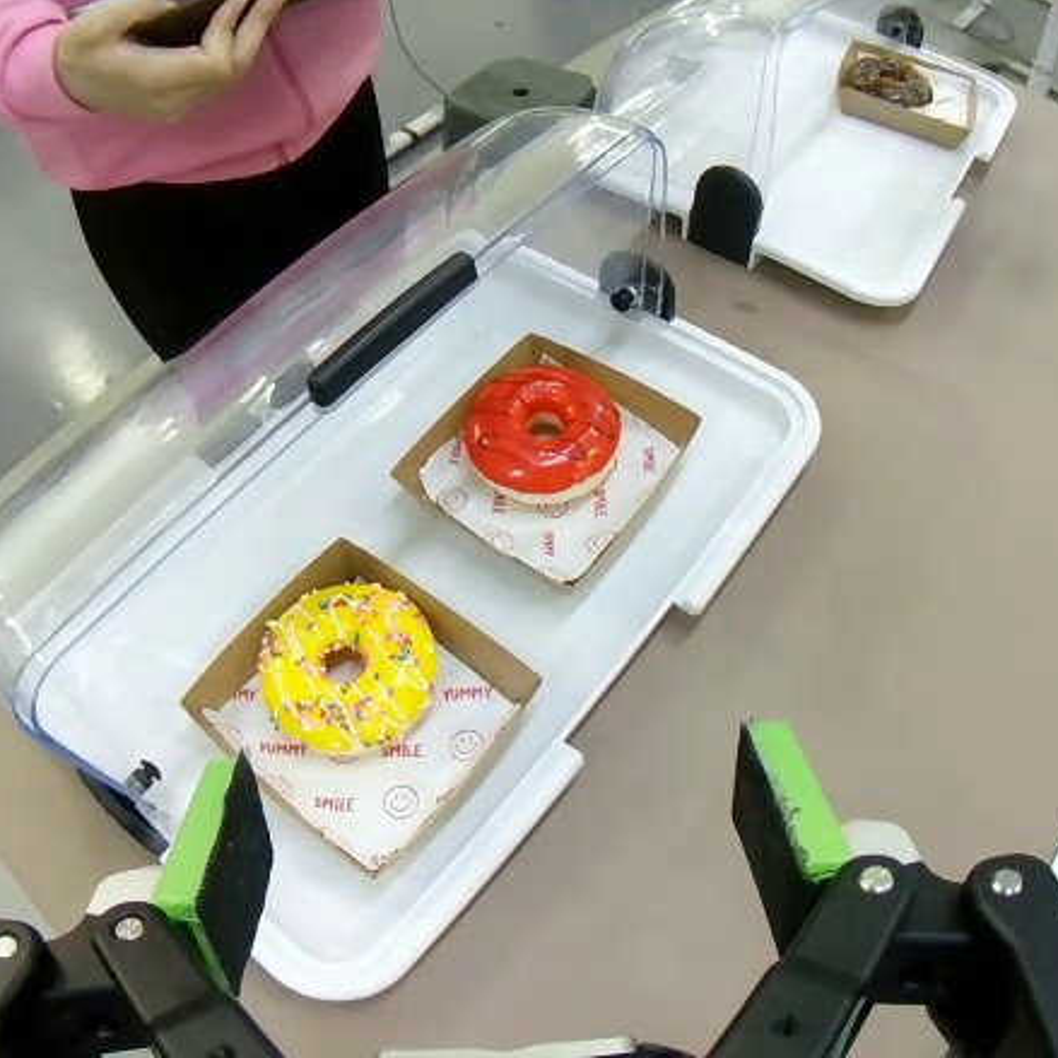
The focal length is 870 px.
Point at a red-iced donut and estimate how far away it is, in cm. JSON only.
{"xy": [541, 430], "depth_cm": 51.8}
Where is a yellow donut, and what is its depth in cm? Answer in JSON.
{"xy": [365, 622], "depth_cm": 44.4}
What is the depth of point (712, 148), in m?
0.596
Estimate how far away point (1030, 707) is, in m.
0.426
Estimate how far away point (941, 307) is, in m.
0.600
